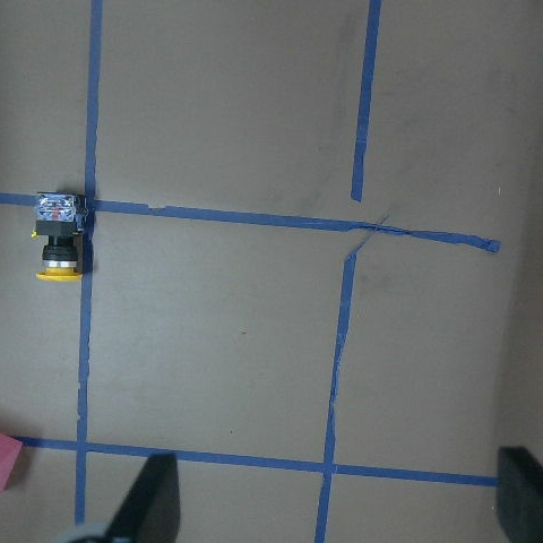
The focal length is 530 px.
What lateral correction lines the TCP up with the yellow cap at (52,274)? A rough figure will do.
9 inches to the left
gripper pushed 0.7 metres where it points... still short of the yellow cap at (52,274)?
No
